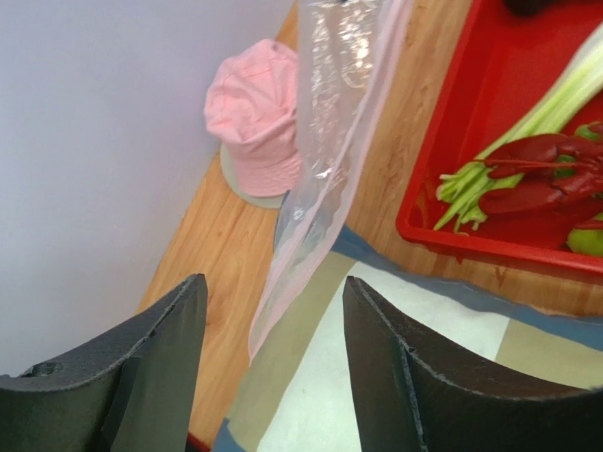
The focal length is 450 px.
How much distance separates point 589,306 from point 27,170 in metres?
0.642

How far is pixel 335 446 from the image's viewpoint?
0.321 metres

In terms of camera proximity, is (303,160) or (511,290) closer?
(303,160)

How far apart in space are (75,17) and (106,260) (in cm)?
33.3

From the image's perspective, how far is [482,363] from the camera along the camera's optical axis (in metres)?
0.084

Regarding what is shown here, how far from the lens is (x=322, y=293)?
0.408 meters

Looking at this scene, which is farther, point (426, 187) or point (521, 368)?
point (426, 187)

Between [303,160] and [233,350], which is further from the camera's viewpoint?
[233,350]

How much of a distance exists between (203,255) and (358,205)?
259mm

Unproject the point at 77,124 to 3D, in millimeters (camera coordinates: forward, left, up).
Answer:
(578, 301, 136)

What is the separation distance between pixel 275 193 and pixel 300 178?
0.415 m

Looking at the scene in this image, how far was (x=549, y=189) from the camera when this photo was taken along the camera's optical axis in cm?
42.7

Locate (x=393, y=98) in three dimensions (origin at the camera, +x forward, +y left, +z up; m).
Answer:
(0.658, -0.132, 0.185)

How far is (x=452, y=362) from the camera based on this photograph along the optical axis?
0.082m

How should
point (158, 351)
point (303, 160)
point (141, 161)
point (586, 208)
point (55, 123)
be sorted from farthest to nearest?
1. point (141, 161)
2. point (55, 123)
3. point (586, 208)
4. point (303, 160)
5. point (158, 351)

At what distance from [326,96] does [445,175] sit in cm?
32.2

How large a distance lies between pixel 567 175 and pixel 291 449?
1.168 feet

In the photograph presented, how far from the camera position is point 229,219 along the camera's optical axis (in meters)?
0.701

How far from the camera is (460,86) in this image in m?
0.540

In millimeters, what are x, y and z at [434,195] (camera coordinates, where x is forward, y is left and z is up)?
(521, -153, 34)

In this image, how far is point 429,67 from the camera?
2.142ft

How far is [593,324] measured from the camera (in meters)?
0.371

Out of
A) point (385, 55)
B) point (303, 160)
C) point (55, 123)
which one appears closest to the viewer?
point (385, 55)
